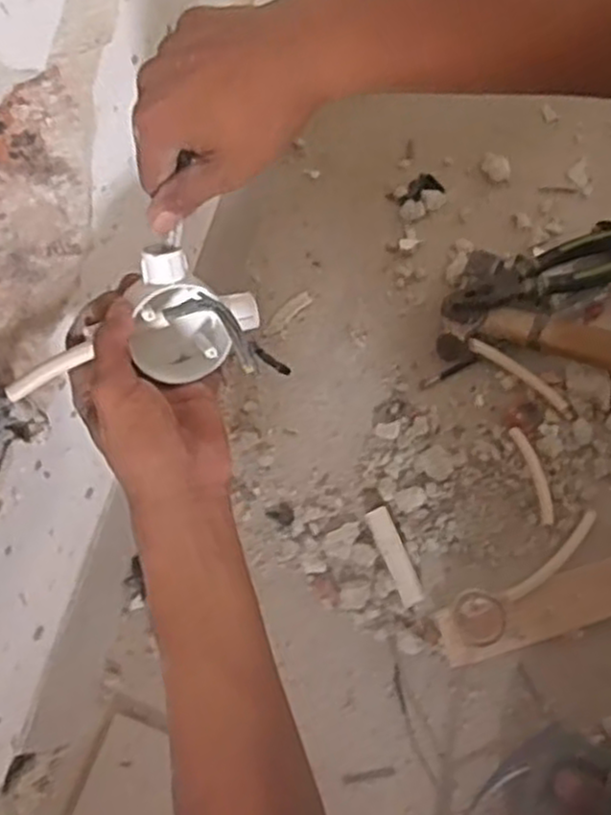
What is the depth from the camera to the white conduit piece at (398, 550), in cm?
66.2
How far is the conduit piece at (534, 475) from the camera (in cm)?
67.7
